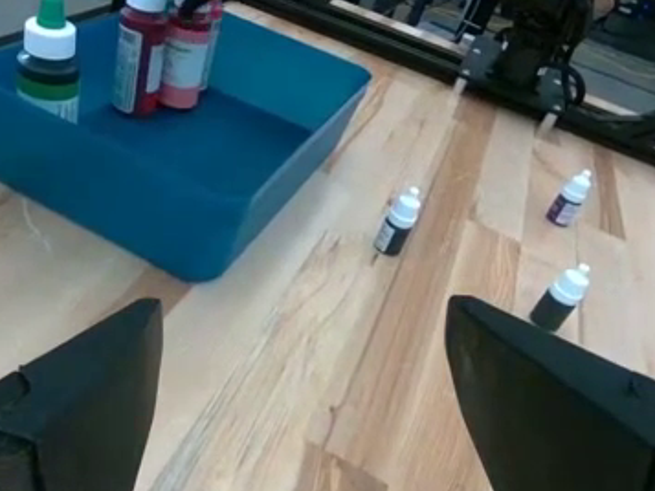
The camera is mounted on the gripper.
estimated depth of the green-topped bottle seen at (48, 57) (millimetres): 305
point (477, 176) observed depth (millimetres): 555
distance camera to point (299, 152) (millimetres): 348
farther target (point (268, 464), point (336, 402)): point (336, 402)
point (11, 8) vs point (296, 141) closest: point (296, 141)
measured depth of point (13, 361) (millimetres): 255
